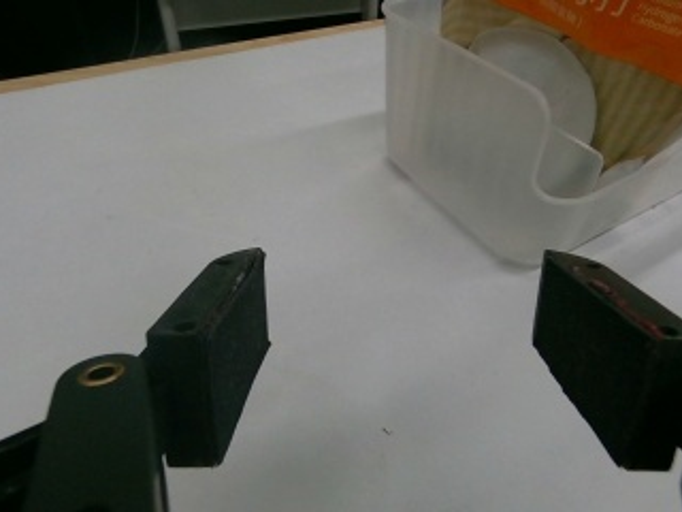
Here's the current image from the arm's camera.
<question>Give me the depth of the spot at pixel (x=538, y=190).</question>
<answer>about 19.7cm</answer>
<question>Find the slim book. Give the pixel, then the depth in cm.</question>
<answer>not in frame</answer>
<question>Can you see the container? Reply YES or NO.</question>
<answer>YES</answer>
<question>What is the depth value of the spot at pixel (x=440, y=231)?</question>
<answer>about 25.6cm</answer>
